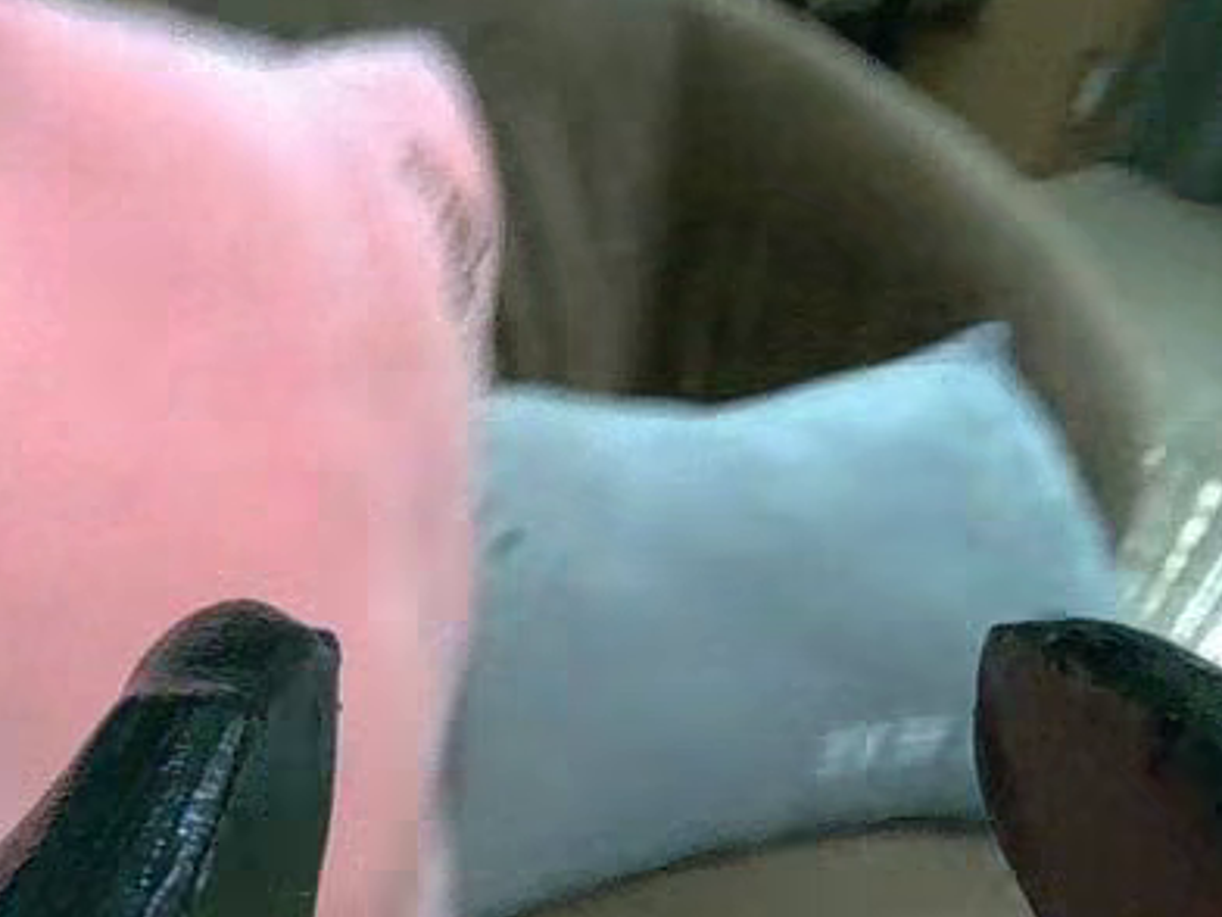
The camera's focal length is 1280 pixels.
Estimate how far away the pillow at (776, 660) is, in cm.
56.6
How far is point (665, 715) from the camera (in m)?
0.509
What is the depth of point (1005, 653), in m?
0.103
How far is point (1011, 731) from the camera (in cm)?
10.1
